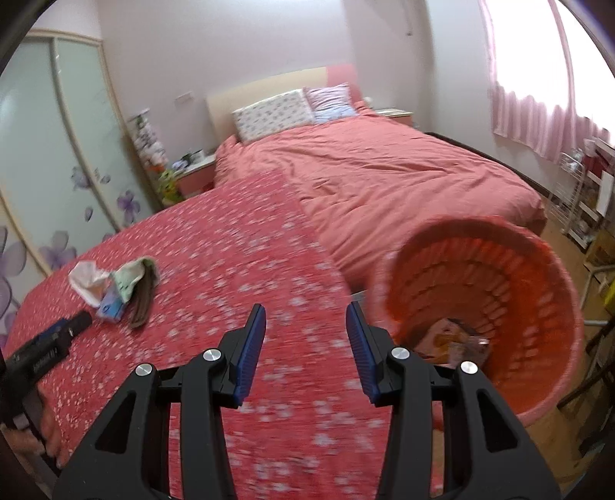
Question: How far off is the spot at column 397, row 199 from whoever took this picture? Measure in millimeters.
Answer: 745

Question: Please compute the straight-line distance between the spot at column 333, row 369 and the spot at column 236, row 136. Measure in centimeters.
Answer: 212

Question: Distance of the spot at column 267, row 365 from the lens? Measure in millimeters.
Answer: 174

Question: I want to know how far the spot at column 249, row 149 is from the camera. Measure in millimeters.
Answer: 1628

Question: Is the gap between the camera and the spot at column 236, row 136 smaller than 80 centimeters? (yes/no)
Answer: no

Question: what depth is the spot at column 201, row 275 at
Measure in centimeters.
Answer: 28

